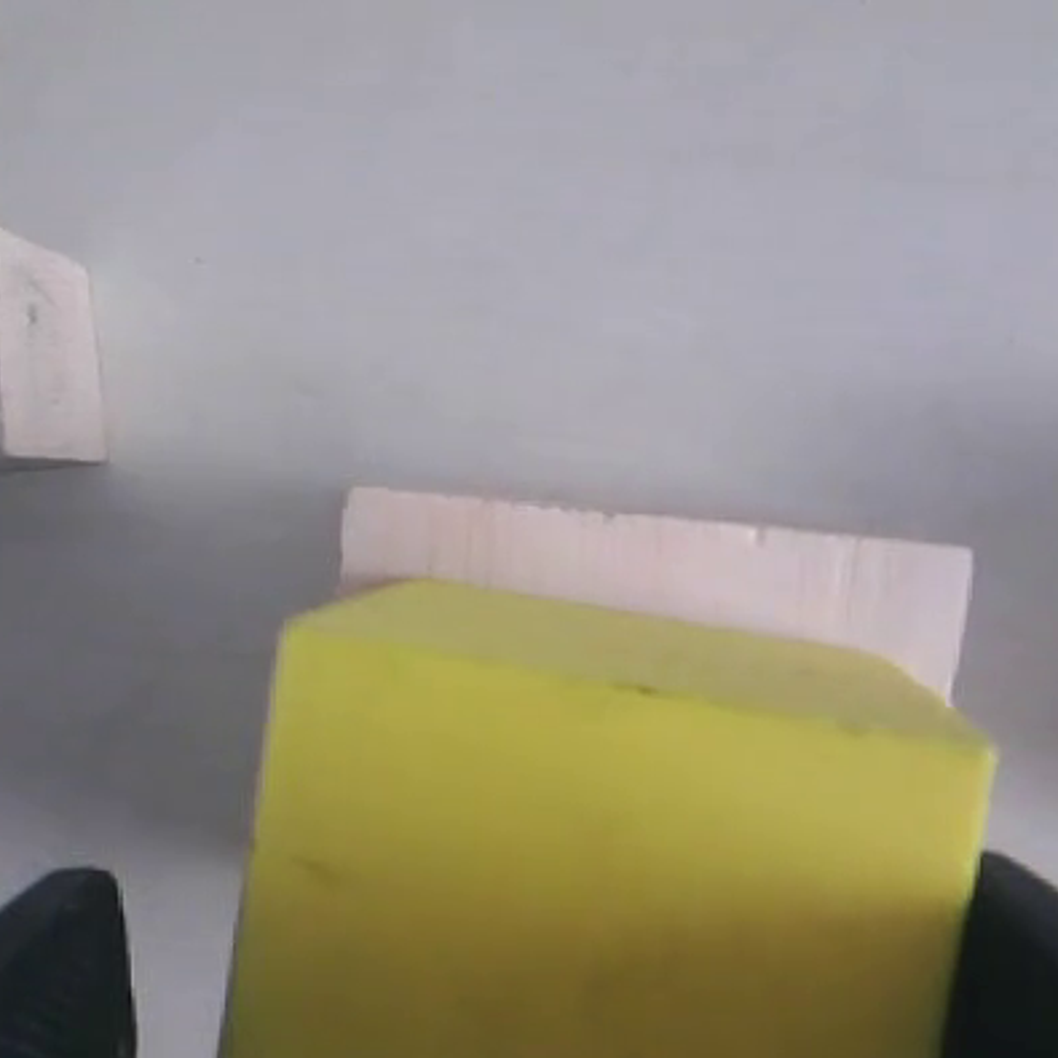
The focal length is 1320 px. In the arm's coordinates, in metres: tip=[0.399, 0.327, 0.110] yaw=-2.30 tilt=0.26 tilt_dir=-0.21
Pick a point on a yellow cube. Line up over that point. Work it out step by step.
Yellow cube: at (609, 885)
Going straight down, the gripper lands at: (529, 964)
Gap right in the picture ≈ 0.007 m
Gap up in the picture ≈ 0.012 m
Picture right, in the arm's axes = (cos(yaw), sin(yaw)) = (cos(-2.30), sin(-2.30)) = (-0.666, -0.746)
Picture up, in the arm's axes = (-sin(yaw), cos(yaw)) = (0.746, -0.666)
Move = gap right × picture right + gap up × picture up = 0.007 × (-0.666, -0.746) + 0.012 × (0.746, -0.666) = (0.004, -0.013) m
New position = tip + move = (0.399, 0.327) + (0.004, -0.013) = (0.403, 0.314) m
Length of the move = √(0.004² + (-0.013)²) = 0.014 m
Lined up to begin with (within 0.02 m)? 0.014 < 0.02, so yes
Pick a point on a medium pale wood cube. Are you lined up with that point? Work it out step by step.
Medium pale wood cube: at (887, 601)
Going straight down, the gripper lands at: (529, 964)
Gap right in the picture ≈ 0.038 m
Gap up in the picture ≈ 0.028 m
Picture right, in the arm's axes = (cos(yaw), sin(yaw)) = (cos(-2.30), sin(-2.30)) = (-0.666, -0.746)
Picture up, in the arm's axes = (-sin(yaw), cos(yaw)) = (0.746, -0.666)
Move = gap right × picture right + gap up × picture up = 0.038 × (-0.666, -0.746) + 0.028 × (0.746, -0.666) = (-0.004, -0.047) m
New position = tip + move = (0.399, 0.327) + (-0.004, -0.047) = (0.395, 0.280) m
Length of the move = √((-0.004)² + (-0.047)²) = 0.047 m
Lined up (within 0.02 m)? 0.047 ≥ 0.02, so no
